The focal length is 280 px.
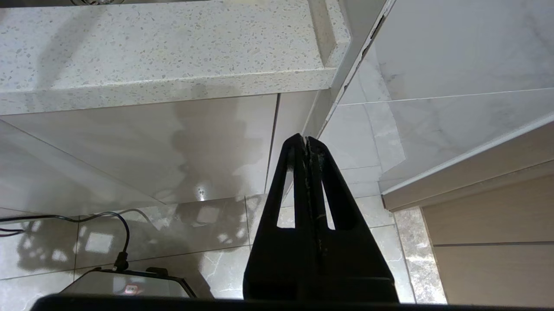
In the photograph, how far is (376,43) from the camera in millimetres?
244

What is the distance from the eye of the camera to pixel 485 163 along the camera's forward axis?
0.618 meters

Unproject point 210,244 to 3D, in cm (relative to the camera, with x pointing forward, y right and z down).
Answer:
(106.4, -25.7, 33.6)

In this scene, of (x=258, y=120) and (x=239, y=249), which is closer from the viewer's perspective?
(x=258, y=120)

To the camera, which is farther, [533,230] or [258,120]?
[533,230]

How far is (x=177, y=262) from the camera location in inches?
41.37

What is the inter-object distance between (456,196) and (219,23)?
2.494ft

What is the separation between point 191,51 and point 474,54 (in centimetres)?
28.4

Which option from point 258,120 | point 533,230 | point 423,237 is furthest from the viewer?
point 423,237

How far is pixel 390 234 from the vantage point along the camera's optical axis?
3.362 ft

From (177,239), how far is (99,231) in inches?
11.69

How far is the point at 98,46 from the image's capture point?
0.921 ft

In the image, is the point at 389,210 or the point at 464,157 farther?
the point at 389,210

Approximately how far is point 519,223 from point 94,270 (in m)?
1.154

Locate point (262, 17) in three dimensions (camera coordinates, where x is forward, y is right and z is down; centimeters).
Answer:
(30.0, -1.8, -14.9)

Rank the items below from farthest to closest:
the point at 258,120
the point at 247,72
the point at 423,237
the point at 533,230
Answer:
the point at 423,237, the point at 533,230, the point at 258,120, the point at 247,72

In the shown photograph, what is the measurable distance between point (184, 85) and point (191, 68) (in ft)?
0.064

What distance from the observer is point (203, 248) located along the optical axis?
106.1 centimetres

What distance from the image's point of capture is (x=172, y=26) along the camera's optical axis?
29.1 centimetres

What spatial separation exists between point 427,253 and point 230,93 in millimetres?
1021

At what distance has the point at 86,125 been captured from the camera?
14.98 inches

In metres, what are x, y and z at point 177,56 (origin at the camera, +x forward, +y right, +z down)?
(0.280, -0.101, -0.100)

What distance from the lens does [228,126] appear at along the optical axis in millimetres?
447
